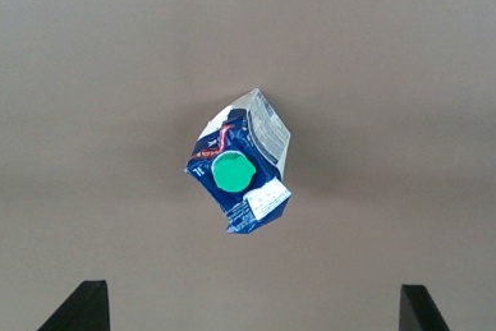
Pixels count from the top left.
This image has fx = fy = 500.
gripper approach distance the green cap near [233, 171] (mm):
235
